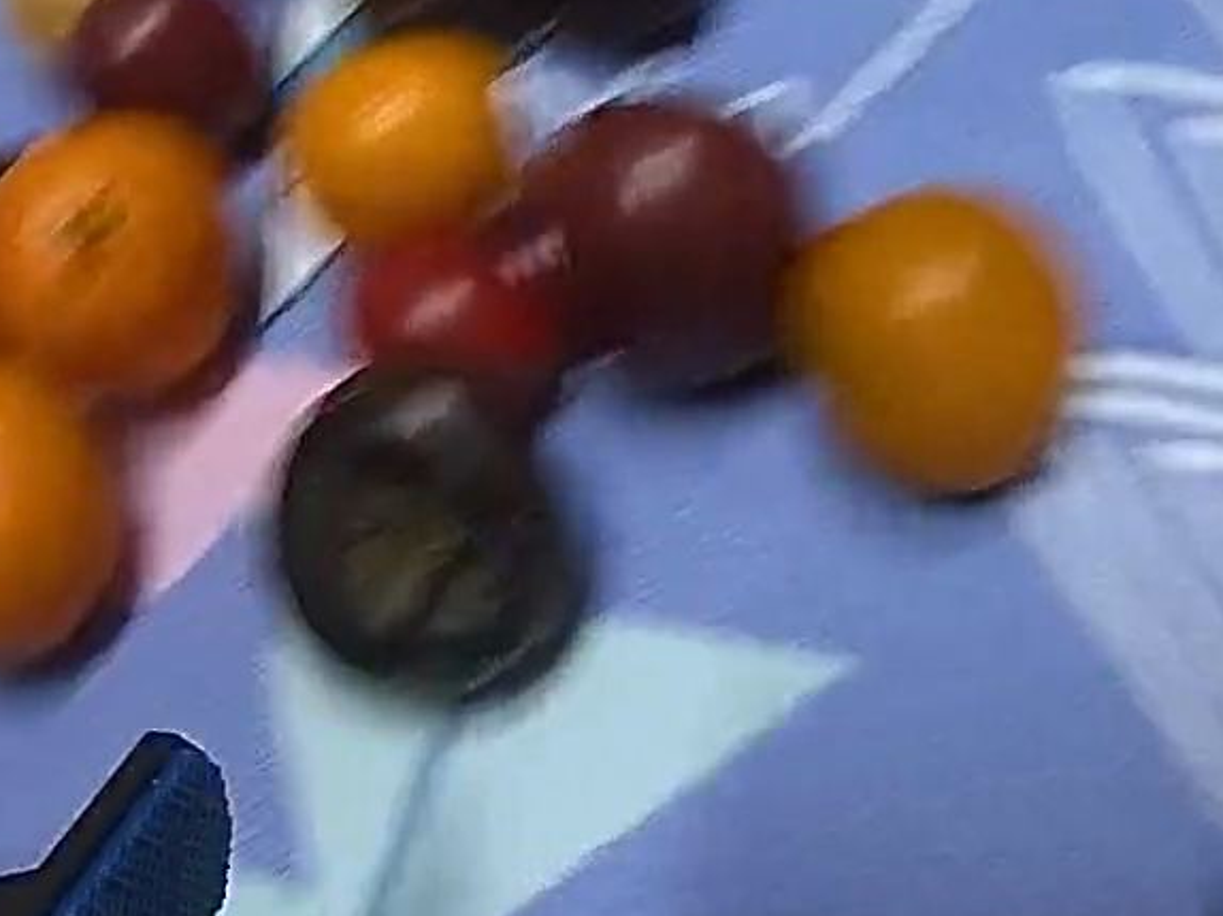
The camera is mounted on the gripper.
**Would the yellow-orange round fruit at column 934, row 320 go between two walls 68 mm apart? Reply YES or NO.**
YES

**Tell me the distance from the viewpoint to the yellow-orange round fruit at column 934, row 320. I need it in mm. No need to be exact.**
150

